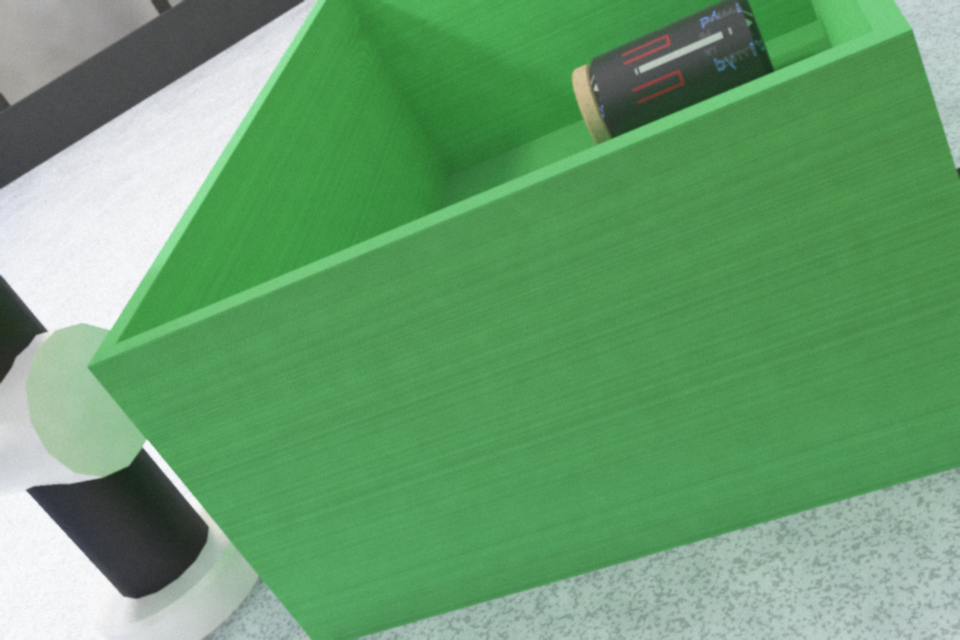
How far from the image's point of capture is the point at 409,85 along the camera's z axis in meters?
1.091

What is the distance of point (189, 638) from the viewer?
0.713 m

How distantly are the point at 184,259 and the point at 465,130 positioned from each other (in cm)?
51.1

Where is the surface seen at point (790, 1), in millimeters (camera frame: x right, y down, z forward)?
(275, -283, 1015)

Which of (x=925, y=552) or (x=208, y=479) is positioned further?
(x=208, y=479)

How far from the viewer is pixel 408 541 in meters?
0.606

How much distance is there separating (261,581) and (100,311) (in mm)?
678

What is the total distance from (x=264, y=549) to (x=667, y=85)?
0.504 metres

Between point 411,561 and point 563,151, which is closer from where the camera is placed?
point 411,561

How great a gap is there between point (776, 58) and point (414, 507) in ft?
1.960

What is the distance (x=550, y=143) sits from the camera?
1085 millimetres

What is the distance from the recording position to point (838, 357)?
1.696 ft

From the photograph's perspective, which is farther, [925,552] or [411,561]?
[411,561]

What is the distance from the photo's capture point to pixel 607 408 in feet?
1.787

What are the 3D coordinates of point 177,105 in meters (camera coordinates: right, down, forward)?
(-0.534, -0.379, 2.019)

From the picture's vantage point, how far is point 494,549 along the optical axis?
60.4cm

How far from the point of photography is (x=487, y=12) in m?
1.044

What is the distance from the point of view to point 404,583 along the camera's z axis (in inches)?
24.57

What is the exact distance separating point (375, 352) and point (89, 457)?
22.2 cm

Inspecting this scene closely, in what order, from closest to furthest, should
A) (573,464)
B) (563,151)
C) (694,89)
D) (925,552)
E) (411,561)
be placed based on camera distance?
(925,552) → (573,464) → (411,561) → (694,89) → (563,151)

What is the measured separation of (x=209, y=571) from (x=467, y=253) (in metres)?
0.326

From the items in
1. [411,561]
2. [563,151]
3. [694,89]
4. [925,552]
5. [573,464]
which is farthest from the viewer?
[563,151]

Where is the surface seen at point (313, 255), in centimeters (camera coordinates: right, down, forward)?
(-11.7, -4.5, 80.2)
